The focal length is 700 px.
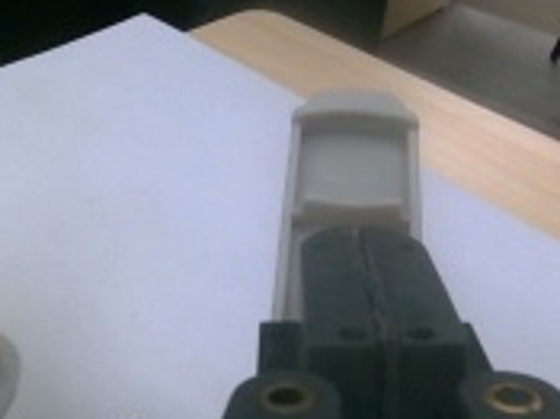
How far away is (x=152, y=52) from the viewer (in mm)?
435

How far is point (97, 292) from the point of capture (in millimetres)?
277

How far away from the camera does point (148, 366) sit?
249 millimetres

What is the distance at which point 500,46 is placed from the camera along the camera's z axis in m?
1.890

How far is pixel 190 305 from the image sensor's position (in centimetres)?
27.2

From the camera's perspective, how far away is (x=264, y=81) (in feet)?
1.332

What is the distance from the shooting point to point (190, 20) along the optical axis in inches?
38.59

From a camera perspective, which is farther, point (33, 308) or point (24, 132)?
point (24, 132)

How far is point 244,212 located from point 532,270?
126mm

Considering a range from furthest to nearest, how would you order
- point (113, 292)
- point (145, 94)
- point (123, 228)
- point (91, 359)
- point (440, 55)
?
point (440, 55)
point (145, 94)
point (123, 228)
point (113, 292)
point (91, 359)

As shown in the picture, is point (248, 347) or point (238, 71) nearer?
point (248, 347)

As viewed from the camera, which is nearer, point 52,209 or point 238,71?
point 52,209

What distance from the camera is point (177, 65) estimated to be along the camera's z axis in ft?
1.380

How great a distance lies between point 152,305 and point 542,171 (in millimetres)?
224

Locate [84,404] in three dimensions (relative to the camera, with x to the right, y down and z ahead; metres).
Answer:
(-0.067, 0.067, 0.237)

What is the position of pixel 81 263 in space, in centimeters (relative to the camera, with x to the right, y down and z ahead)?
(-8.2, 2.3, 29.1)

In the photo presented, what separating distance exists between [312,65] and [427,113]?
0.088 metres

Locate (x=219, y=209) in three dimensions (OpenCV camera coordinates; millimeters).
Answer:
(-27, 0, 316)

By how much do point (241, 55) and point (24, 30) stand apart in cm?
42.9

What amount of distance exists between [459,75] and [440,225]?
61.34 inches

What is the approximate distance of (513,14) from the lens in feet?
4.655

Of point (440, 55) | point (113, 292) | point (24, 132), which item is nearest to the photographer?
point (113, 292)

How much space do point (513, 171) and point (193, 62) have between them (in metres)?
0.197
